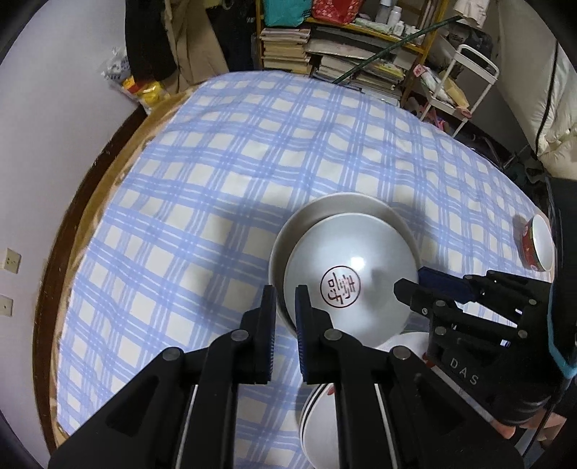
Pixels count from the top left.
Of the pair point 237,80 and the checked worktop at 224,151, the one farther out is point 237,80.
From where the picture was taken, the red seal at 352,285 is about 0.154m away.
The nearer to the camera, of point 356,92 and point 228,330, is point 228,330.
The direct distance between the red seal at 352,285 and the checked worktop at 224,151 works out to 0.224m.
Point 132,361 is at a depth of 0.176m.
